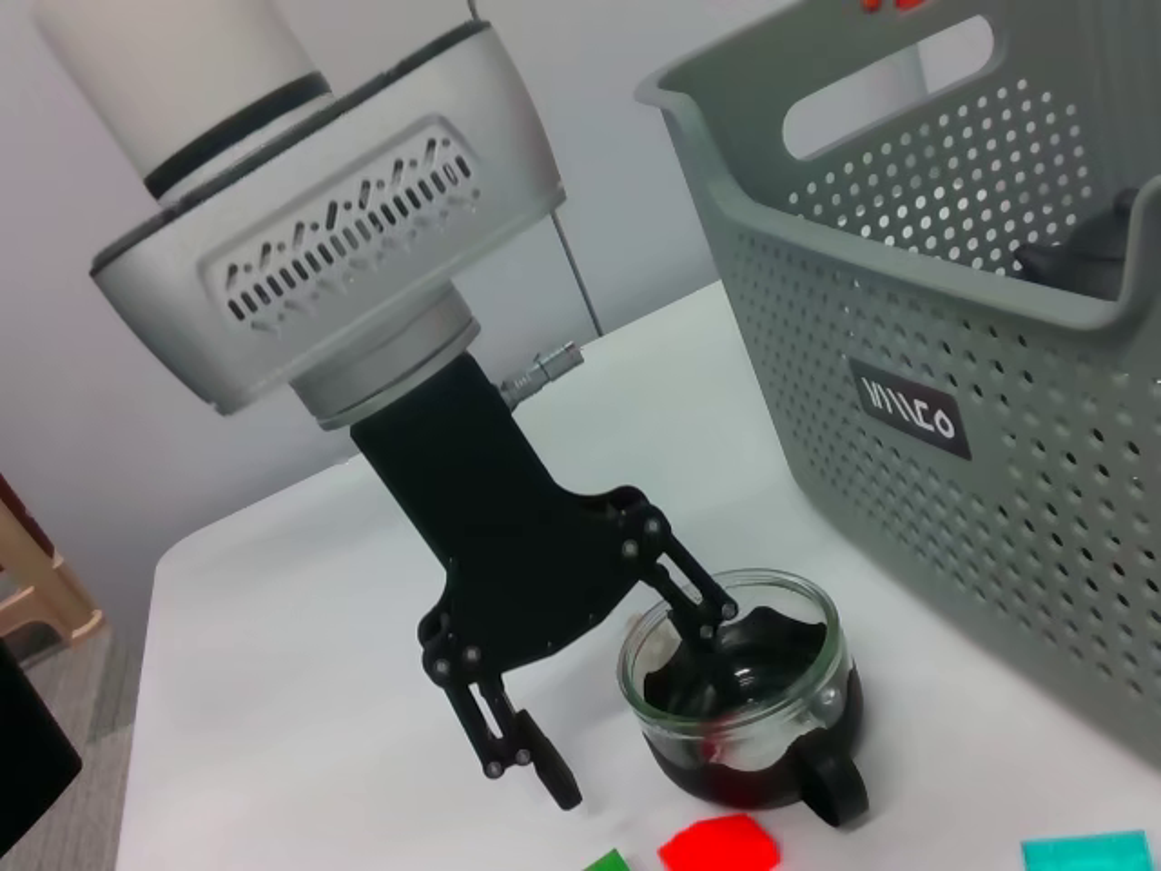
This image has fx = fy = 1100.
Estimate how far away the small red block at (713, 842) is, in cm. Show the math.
Physical size ~ 3.3 cm
Opposite edges: (668, 842), (775, 842)
Size in the image = 775 - 668 = 107 px
Distance from the camera = focal length * physical size / size in the image = 1100 * 3.3 / 107 = 33.9 cm
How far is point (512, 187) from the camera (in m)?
0.28
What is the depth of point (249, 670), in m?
0.55
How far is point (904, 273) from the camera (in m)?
0.29
